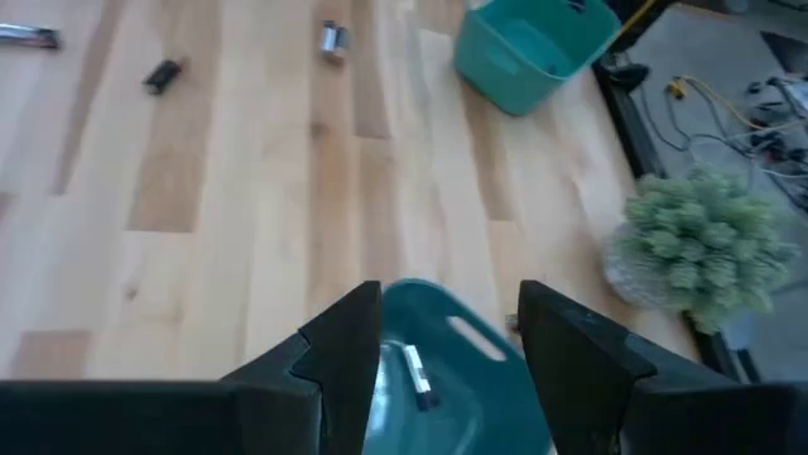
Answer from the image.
Q1. To put a marker next to the dark battery at <167, 71> on the side farthest from the black-and-copper battery at <34, 37>, should it go on the right or left of the dark battery at <167, 71> in the photo?
A1. right

Q2. To guide a person at the camera from the dark battery at <167, 71> to the black-and-copper battery at <34, 37>, do I say go left or right?
A2. left

